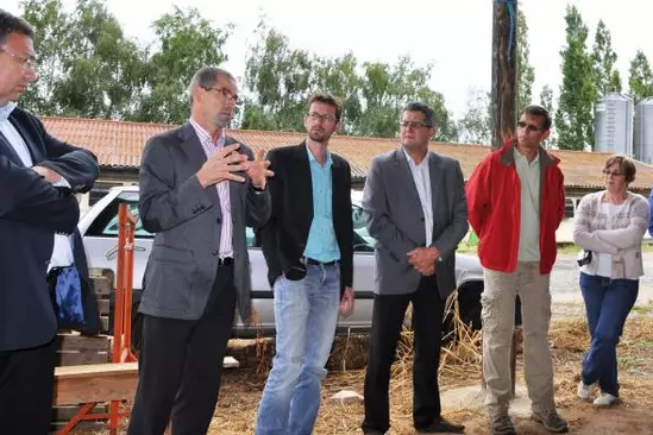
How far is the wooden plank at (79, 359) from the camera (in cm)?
426.6
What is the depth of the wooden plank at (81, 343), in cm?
431.2
